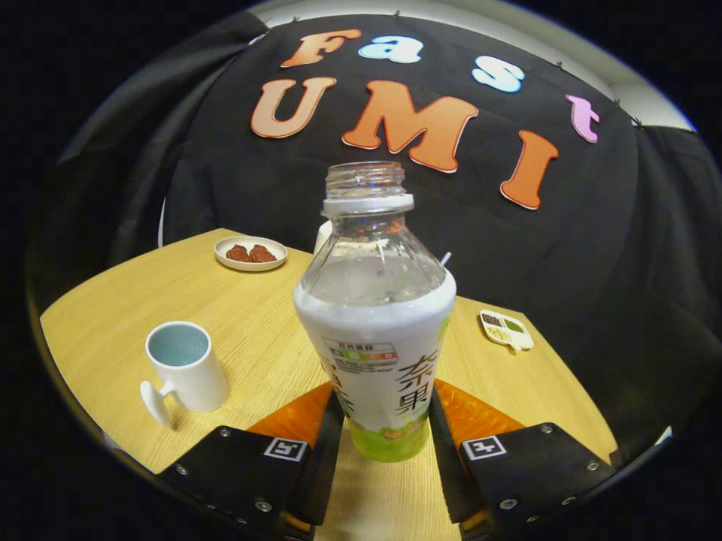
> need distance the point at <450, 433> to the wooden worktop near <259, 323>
roughly 0.382 metres
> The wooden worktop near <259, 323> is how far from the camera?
roughly 0.395 metres
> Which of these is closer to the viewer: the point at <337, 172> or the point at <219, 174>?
the point at <337, 172>
